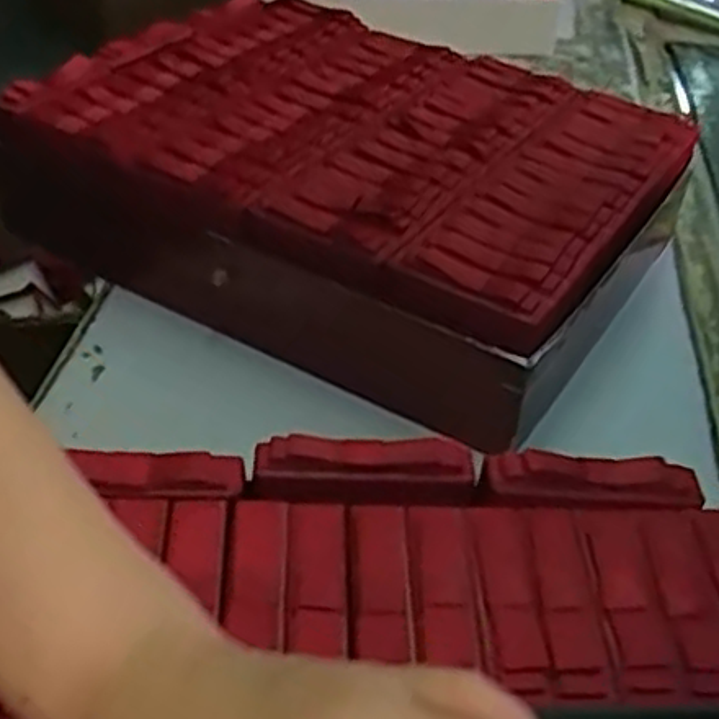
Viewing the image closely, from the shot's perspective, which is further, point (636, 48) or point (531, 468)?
point (636, 48)

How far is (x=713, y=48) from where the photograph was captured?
1.088 meters

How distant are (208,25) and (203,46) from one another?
0.042m

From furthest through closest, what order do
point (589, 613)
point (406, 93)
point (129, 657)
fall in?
1. point (406, 93)
2. point (589, 613)
3. point (129, 657)

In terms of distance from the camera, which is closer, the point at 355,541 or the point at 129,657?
the point at 129,657

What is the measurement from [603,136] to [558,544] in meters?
0.350

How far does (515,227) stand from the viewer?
54.3 cm

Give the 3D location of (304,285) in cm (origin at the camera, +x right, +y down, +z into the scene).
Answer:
(-3.1, -4.2, 54.5)

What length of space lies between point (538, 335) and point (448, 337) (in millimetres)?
47

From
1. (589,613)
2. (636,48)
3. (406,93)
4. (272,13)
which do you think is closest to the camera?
(589,613)

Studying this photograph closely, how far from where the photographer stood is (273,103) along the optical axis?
65.7cm

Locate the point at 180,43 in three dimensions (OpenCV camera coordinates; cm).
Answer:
(-13.3, -23.5, 71.8)

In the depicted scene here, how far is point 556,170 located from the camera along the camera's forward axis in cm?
60.4

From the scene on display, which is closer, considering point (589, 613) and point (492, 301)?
point (589, 613)

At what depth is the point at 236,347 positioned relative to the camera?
0.615 metres

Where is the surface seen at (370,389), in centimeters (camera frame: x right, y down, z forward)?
(0.6, 1.8, 56.6)

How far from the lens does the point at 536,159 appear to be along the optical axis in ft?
2.016

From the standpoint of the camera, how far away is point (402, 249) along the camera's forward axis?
0.524 metres

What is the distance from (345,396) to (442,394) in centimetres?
7.1

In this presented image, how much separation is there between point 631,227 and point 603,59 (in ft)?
1.702

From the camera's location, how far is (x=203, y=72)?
682 millimetres

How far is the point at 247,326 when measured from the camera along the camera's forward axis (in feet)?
1.952

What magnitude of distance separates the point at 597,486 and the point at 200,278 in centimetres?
29.6
